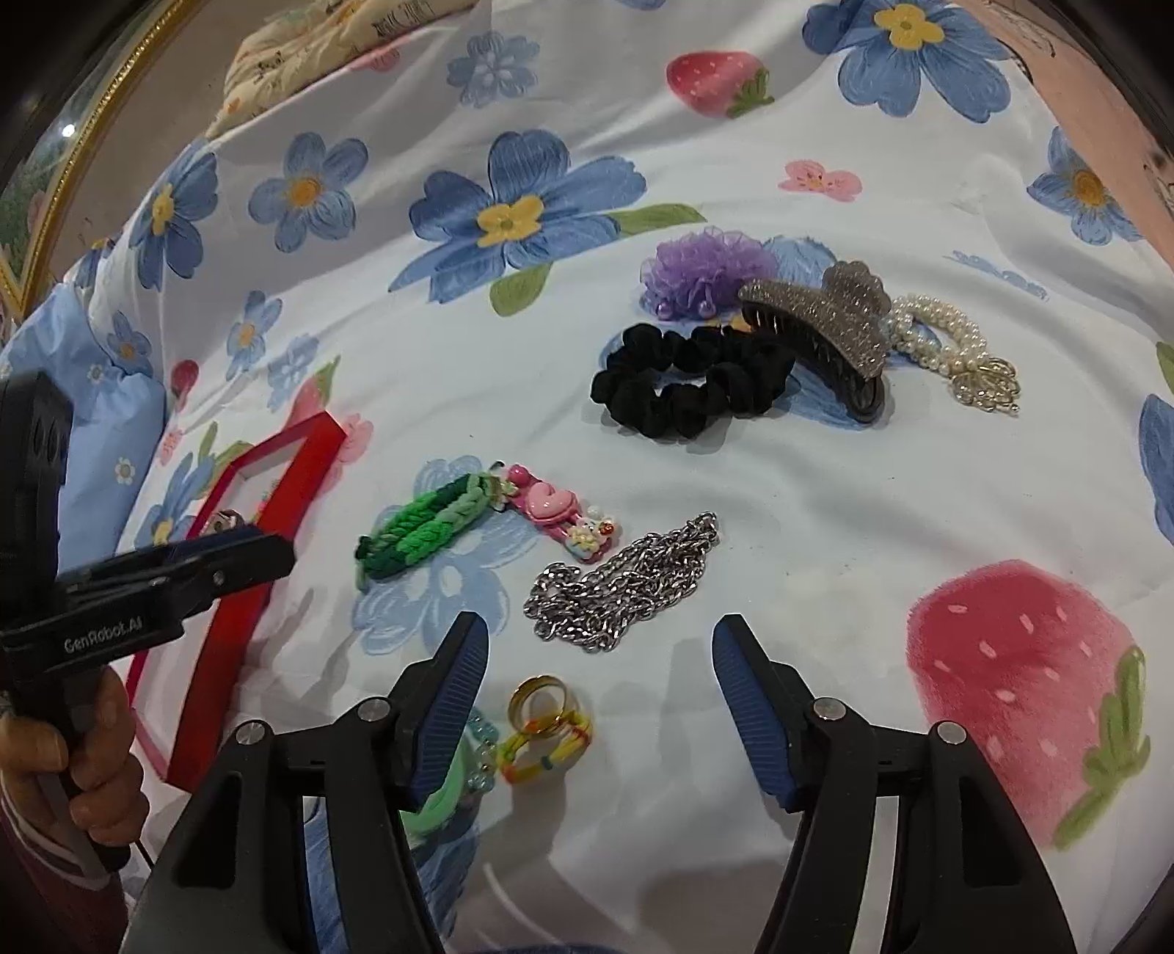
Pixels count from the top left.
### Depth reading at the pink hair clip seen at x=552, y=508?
0.18 m

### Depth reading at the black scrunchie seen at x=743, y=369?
0.17 m

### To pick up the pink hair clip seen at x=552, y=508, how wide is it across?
0.02 m

